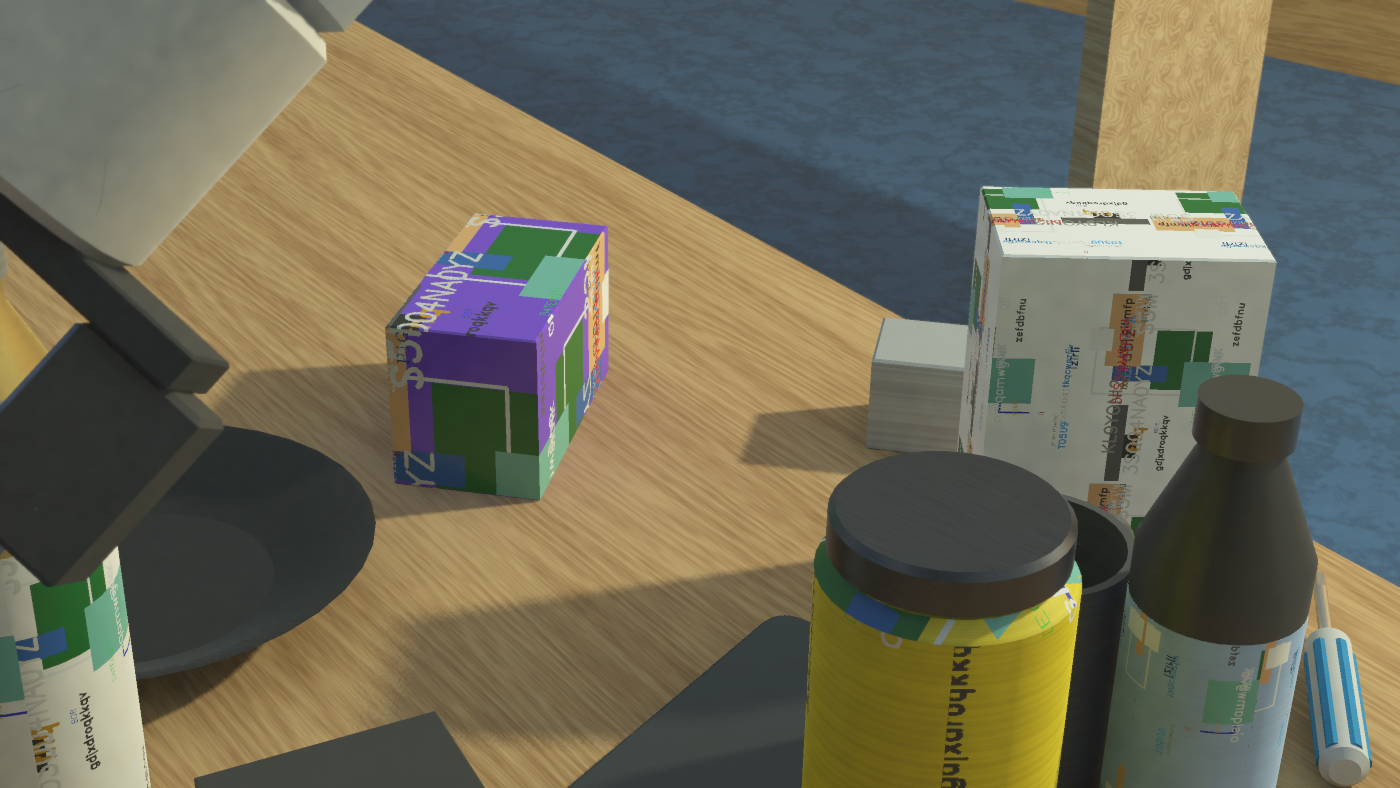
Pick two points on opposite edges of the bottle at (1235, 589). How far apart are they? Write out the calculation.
True span ≈ 5.3 cm
Endpoints: (1129, 574), (1310, 601)
Span in the image = sqrt((1310 - 1129)^2 + (601 - 574)^2) = 183 px
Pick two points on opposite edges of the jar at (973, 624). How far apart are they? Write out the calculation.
True span ≈ 7.2 cm
Endpoints: (811, 616), (1076, 630)
Span in the image = sqrt((1076 - 811)^2 + (630 - 616)^2) = 265 px
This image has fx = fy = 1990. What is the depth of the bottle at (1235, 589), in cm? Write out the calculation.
Depth = focal length * true span / span in the image = 1990 * 5.3 / 183 = 57.6 cm
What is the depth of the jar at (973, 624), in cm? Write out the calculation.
Depth = focal length * true span / span in the image = 1990 * 7.2 / 265 = 54.1 cm
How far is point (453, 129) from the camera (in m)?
1.247
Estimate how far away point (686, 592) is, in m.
0.788
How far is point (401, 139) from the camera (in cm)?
122.9
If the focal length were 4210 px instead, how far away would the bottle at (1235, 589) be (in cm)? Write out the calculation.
Depth = focal length * true span / span in the image = 4210 * 5.3 / 183 = 121.9 cm
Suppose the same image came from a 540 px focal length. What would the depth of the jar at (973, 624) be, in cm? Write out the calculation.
Depth = focal length * true span / span in the image = 540 * 7.2 / 265 = 14.7 cm
